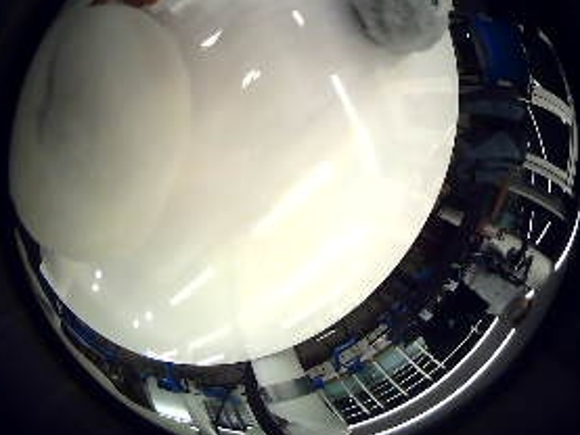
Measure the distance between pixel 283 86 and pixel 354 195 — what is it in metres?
0.092

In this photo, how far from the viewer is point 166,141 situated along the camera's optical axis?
0.058 m

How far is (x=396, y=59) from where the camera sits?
6.6 cm

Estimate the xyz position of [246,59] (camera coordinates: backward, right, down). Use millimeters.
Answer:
(-49, -23, -74)

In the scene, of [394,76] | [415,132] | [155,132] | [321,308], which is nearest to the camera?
[155,132]

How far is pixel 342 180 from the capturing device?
0.345 feet

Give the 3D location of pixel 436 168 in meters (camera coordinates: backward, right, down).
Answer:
(-0.156, 0.204, -0.053)

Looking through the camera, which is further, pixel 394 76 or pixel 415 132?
pixel 415 132

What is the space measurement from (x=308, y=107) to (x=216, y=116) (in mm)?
50

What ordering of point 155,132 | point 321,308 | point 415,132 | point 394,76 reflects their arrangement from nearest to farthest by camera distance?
1. point 155,132
2. point 394,76
3. point 415,132
4. point 321,308

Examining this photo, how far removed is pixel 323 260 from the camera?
143 mm

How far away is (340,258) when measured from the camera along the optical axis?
0.498ft

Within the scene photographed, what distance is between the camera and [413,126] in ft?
0.346

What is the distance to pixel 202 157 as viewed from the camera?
0.225ft

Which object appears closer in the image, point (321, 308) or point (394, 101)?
point (394, 101)

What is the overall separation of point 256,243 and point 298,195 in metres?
0.043

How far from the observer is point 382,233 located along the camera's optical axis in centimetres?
16.1

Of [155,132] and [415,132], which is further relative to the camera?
[415,132]

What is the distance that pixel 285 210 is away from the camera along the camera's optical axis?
10.1 centimetres

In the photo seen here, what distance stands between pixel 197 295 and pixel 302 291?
0.097 meters

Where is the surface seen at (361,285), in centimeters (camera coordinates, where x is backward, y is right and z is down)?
(-21.0, 9.8, 10.1)

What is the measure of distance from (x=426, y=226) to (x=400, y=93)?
5.905 feet

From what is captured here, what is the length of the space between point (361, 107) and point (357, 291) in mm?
233
